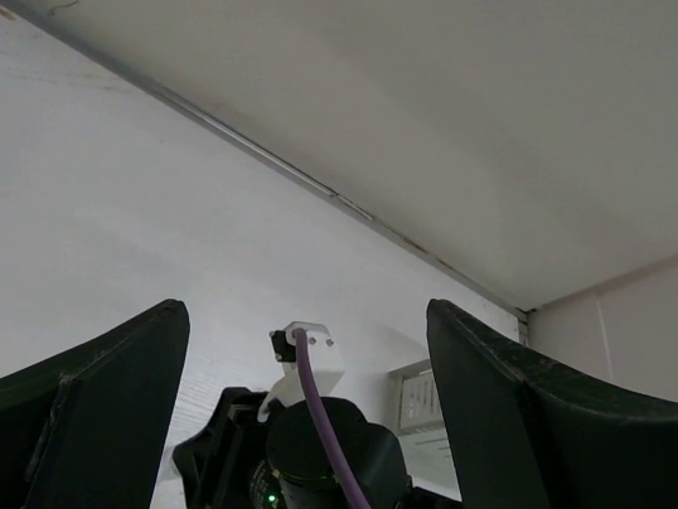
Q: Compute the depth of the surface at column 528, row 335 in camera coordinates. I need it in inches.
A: 43.0 inches or so.
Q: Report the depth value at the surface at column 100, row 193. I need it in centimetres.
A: That's 59.5 centimetres.
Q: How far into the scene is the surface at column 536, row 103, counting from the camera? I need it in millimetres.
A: Somewhere near 684 millimetres.
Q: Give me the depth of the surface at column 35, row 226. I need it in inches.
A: Looks like 20.9 inches.
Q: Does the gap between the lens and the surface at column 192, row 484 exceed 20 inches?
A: no
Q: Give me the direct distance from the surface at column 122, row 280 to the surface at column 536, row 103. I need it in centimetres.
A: About 58.8 centimetres apart.
